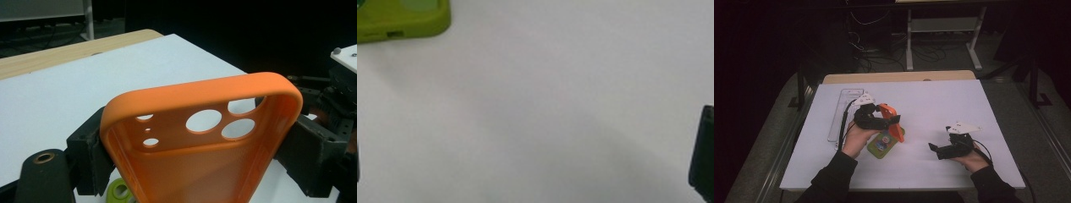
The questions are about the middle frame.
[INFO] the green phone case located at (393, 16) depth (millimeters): 206
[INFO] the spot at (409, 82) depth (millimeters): 190
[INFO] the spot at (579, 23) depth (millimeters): 230
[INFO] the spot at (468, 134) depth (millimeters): 173
